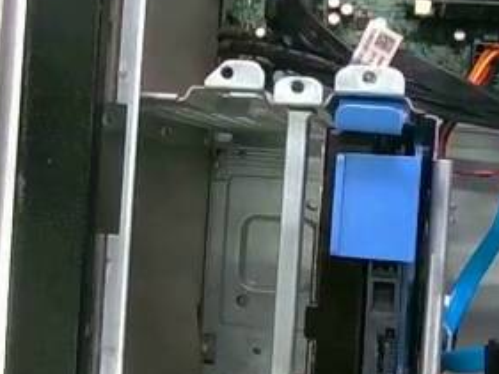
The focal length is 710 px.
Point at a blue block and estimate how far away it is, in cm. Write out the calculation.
Pixel: (375, 187)
Edges: (372, 259), (379, 156)
Size in the image = √((379 − 372)² + (259 − 156)²) = 103 px
True size ≈ 2.6 cm
Distance = focal length × true size / size in the image = 710 × 2.6 / 103 = 17.9 cm
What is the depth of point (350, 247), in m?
0.18
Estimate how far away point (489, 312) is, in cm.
33.2
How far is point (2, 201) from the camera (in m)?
0.36
